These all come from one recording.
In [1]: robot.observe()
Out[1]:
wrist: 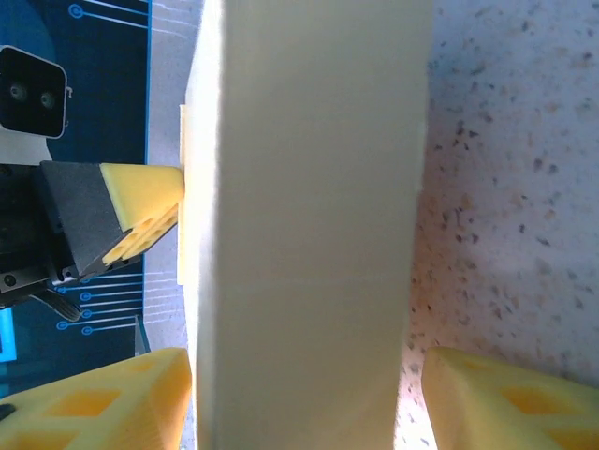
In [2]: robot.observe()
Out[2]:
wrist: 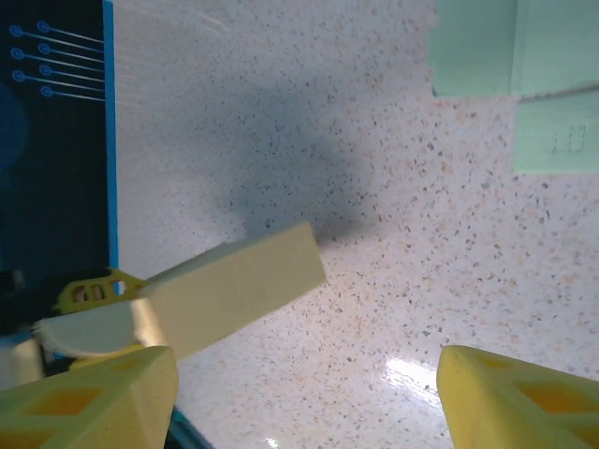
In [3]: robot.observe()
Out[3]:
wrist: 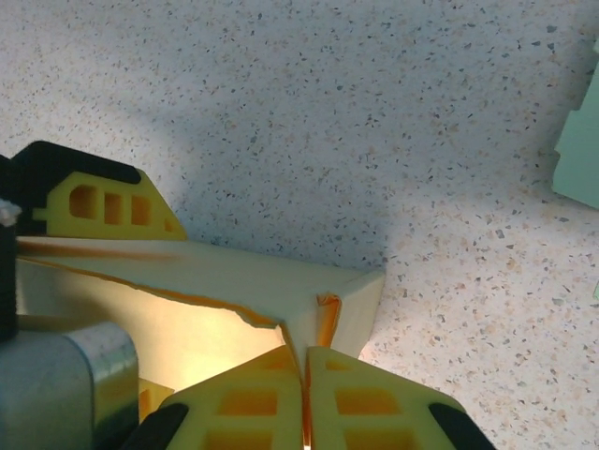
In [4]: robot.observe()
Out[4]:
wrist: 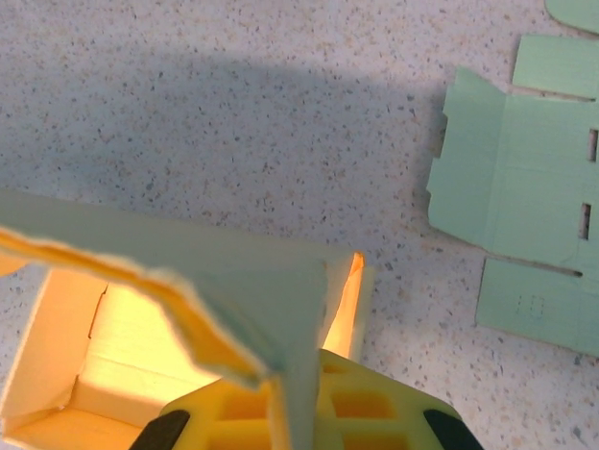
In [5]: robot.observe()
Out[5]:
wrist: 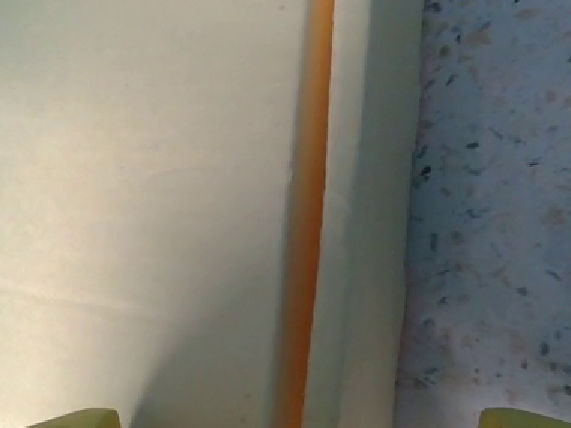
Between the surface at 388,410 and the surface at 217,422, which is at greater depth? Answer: The surface at 388,410.
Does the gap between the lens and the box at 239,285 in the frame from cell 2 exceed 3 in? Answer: Yes.
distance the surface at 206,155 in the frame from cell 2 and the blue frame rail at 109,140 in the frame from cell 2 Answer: Looks like 17 in.
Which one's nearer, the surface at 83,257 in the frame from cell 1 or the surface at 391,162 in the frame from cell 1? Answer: The surface at 391,162 in the frame from cell 1 is closer.
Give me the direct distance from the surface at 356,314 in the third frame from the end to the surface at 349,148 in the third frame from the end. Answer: Roughly 4 in.
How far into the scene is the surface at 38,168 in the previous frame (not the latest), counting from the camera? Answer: It's about 10 in away.
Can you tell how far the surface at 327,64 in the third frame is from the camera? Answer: Maybe 9 in.
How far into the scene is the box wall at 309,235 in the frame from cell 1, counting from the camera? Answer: It's about 3 in away.
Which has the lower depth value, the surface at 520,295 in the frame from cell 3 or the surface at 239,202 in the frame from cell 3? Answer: That would be the surface at 520,295 in the frame from cell 3.
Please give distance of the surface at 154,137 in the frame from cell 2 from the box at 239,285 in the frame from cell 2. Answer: Around 16 in, point to point.
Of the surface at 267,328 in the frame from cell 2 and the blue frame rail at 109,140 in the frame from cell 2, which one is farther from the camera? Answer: The blue frame rail at 109,140 in the frame from cell 2 is farther.
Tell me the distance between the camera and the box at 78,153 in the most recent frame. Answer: Around 4 in.
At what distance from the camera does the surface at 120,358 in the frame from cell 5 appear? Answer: 4 in or so.
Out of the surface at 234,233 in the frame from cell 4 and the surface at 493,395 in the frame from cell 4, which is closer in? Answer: The surface at 493,395 in the frame from cell 4 sits closer.
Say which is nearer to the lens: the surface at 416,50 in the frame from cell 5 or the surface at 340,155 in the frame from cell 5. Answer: The surface at 340,155 in the frame from cell 5, by the look of it.
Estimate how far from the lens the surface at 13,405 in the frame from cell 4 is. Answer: 7 in from the camera.
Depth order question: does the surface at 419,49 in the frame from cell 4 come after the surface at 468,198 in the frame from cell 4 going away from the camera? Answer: Yes.
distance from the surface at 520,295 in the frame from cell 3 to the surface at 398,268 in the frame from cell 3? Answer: Approximately 2 in.
